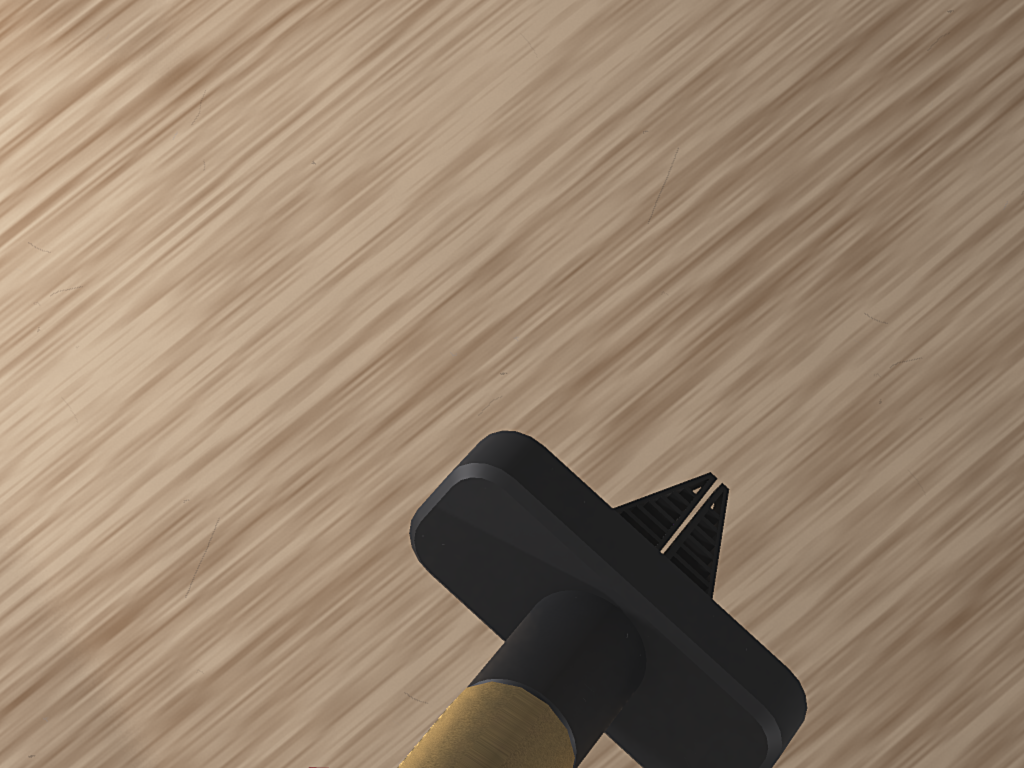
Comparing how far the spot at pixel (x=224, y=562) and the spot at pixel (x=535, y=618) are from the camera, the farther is the spot at pixel (x=224, y=562).
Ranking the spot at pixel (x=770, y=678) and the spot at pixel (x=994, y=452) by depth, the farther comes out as the spot at pixel (x=994, y=452).
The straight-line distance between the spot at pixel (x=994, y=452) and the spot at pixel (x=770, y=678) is 12.2 in.
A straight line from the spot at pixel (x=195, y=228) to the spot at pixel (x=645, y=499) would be 12.6 in long.
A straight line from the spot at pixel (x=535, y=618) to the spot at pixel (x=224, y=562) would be 12.3 in long.
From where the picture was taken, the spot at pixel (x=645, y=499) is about 45.1 in away.
